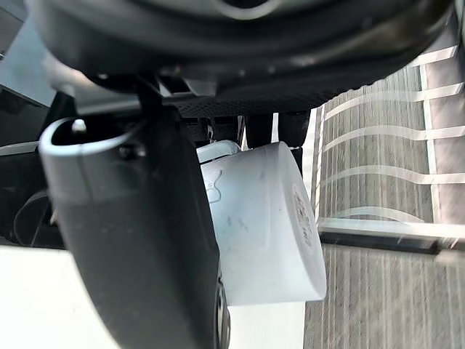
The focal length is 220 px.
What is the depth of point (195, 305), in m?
0.061
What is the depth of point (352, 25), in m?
0.041
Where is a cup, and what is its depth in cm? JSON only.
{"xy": [261, 218], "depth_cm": 9.6}
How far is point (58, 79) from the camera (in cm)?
4.7
